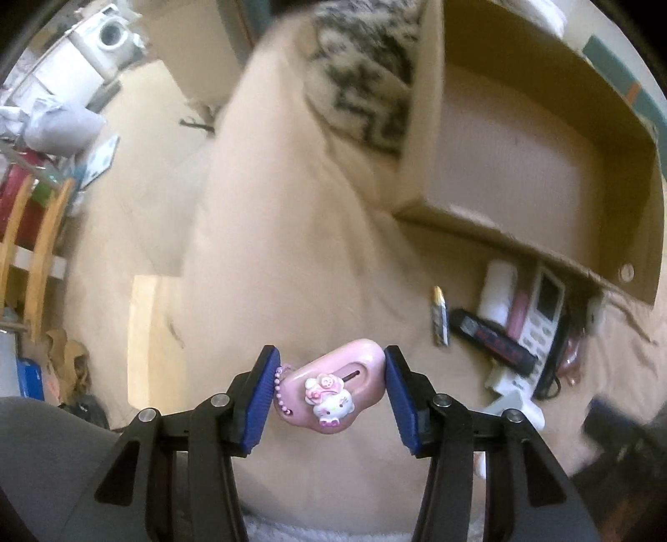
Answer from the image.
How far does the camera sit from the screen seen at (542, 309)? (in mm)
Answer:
Maybe 171 millimeters.
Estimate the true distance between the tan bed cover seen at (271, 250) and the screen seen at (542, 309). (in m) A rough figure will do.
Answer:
I get 0.24 meters.
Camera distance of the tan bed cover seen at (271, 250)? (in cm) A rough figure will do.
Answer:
About 20 centimeters.
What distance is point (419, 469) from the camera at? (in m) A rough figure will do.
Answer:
0.16 meters, roughly.
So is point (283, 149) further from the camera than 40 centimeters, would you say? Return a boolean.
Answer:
False
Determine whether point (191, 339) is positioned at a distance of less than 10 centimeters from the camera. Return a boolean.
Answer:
False
